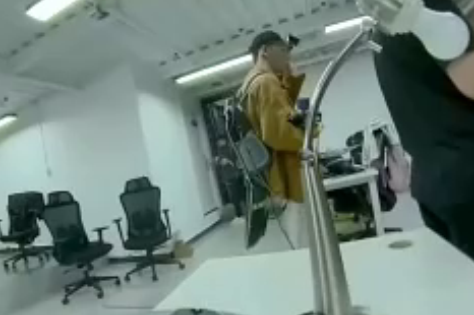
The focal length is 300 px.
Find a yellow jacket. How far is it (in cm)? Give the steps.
Pixel: (269, 96)
Endpoints: (271, 191), (273, 73)
Size in the image = √((273 − 271)² + (191 − 73)²) = 118 px
True size ≈ 60.4 cm
Distance = focal length × true size / size in the image = 300 × 60.4 / 118 = 153.6 cm
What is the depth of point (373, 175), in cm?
227.9
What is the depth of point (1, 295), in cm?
336.8
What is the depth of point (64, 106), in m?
4.491
